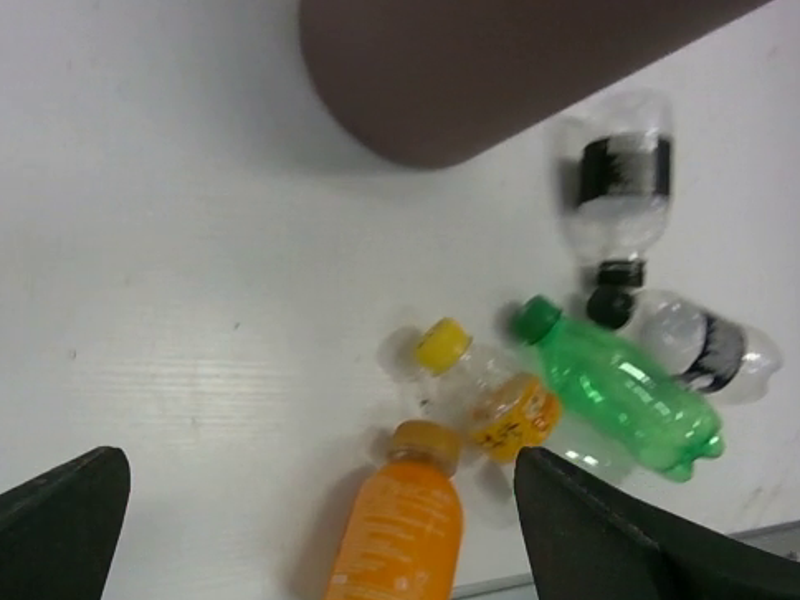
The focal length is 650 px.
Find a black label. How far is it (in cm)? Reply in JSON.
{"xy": [622, 164], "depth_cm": 43.4}
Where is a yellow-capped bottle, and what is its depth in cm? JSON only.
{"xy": [500, 405], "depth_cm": 37.4}
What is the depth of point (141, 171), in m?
0.334
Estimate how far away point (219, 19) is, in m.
0.361
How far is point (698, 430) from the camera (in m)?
0.419
